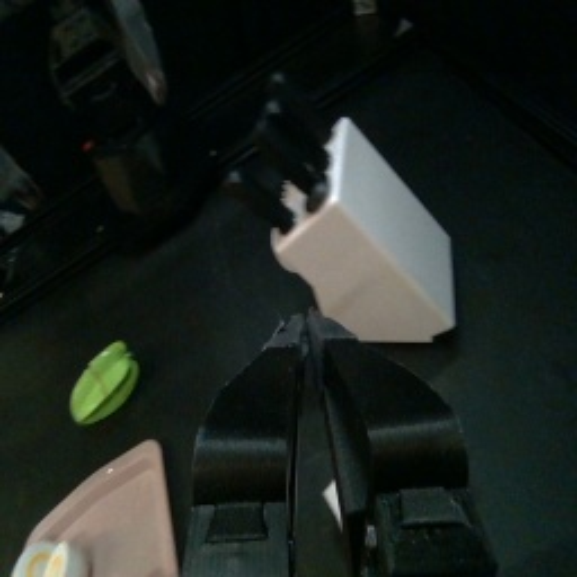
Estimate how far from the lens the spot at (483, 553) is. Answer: About 6.4 cm
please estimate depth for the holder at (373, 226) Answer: About 23.9 cm
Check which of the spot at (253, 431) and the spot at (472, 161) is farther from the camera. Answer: The spot at (472, 161)
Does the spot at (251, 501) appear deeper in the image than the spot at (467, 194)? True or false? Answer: False
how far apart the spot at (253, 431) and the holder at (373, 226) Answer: About 18.5 cm
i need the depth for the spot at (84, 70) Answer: About 43.5 cm
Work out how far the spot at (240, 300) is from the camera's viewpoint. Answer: About 39.2 cm
